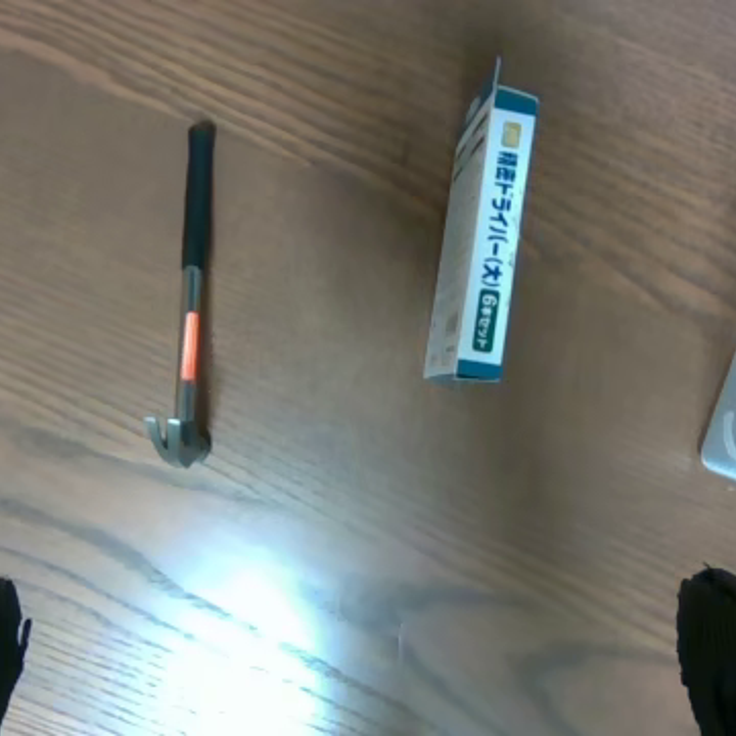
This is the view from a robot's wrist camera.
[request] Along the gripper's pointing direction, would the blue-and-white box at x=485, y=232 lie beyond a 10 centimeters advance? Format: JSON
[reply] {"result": true}
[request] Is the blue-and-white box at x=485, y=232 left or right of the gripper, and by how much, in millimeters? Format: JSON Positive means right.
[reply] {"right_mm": 60}
